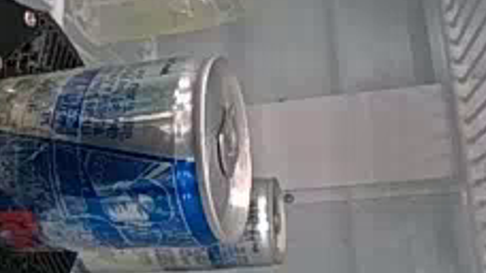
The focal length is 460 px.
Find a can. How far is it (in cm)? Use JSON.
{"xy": [79, 161], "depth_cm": 11.4}
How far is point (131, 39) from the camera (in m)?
0.341
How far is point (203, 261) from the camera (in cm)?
26.2
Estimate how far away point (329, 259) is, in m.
0.417
